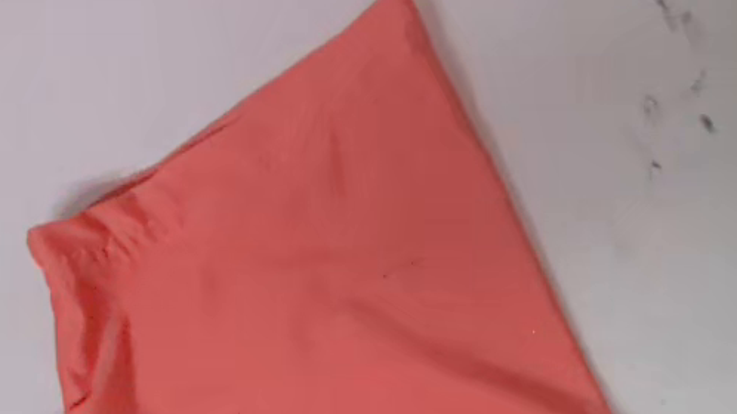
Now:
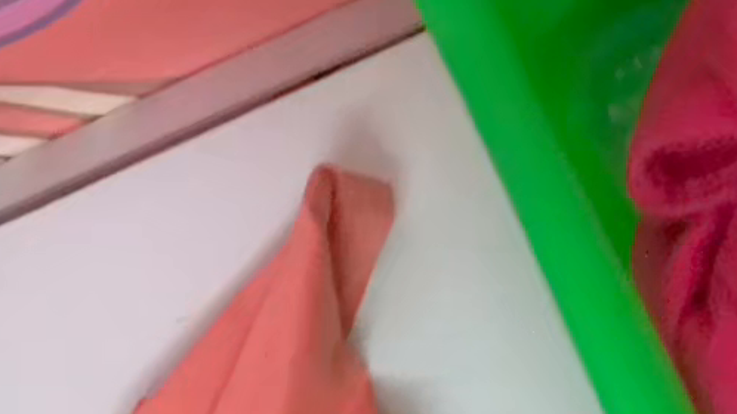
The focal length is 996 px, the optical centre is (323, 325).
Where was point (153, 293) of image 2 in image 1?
out of view
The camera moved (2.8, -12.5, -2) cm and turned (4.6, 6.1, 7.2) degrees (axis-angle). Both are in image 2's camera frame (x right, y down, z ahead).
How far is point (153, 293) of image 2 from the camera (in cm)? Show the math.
Same point in image 1: out of view, so can't triangulate
Estimated depth ≈ 35.5 cm
